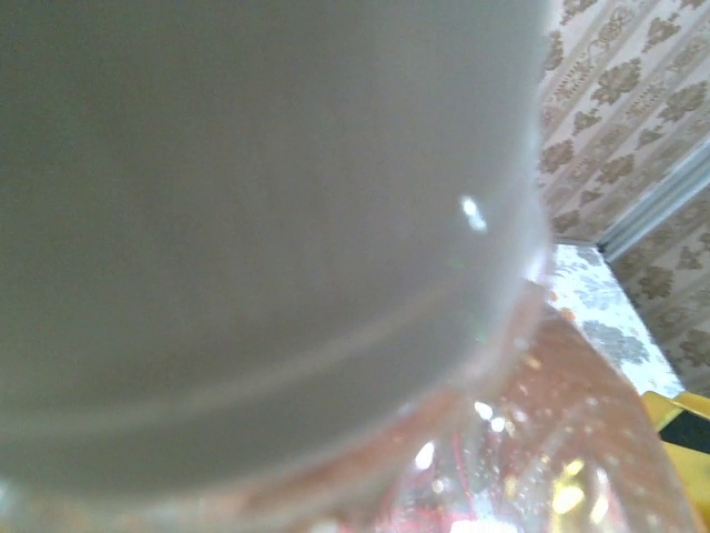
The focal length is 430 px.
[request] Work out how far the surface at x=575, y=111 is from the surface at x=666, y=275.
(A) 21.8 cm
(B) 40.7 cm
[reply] (B)
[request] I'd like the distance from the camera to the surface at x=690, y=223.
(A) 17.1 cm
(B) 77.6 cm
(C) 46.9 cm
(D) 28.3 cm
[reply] (B)
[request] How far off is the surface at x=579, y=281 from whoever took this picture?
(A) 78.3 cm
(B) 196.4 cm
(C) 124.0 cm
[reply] (A)
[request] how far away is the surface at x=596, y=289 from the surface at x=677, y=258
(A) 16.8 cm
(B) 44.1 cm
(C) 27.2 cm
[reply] (A)
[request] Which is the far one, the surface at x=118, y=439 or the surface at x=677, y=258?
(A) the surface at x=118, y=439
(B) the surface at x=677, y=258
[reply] (B)
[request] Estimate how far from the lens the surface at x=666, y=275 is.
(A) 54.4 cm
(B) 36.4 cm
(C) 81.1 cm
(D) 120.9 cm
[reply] (C)
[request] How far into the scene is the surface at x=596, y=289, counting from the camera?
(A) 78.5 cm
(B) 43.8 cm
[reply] (A)
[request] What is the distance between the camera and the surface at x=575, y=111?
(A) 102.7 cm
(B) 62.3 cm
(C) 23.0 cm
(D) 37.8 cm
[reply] (B)
